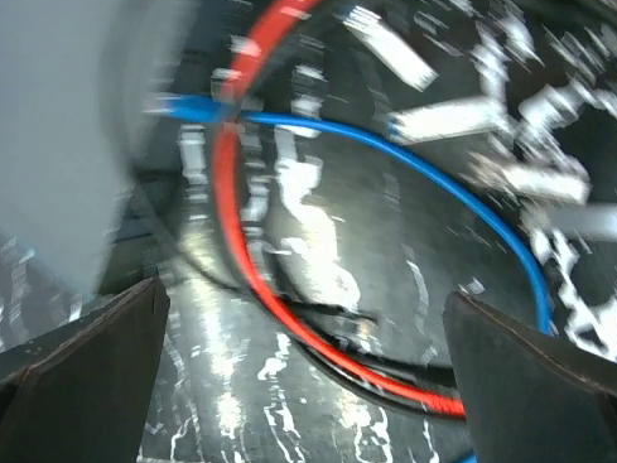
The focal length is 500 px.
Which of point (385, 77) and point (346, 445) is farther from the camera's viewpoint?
point (346, 445)

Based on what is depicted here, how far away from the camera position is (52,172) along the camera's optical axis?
323mm

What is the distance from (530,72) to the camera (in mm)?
247

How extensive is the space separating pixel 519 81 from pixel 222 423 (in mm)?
293

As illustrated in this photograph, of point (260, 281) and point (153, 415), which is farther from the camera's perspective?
point (153, 415)

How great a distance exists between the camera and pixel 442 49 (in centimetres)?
26.1

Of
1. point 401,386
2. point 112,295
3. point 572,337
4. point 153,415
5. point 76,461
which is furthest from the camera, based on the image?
point 153,415

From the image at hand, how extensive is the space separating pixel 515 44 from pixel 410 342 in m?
0.171

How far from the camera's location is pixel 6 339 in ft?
1.426

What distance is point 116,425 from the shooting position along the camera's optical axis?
11.1cm

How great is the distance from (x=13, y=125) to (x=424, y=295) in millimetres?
291

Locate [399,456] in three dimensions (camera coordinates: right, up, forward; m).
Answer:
(0.057, -0.140, 0.305)

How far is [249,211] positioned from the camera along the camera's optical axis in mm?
320

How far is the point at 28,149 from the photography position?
329 mm

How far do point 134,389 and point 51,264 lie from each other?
9.99 inches

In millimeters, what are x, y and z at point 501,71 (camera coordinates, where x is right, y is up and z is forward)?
(98, 82, 252)

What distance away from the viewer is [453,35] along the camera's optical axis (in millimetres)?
258

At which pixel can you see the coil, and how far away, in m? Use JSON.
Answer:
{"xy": [304, 309], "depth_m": 0.313}
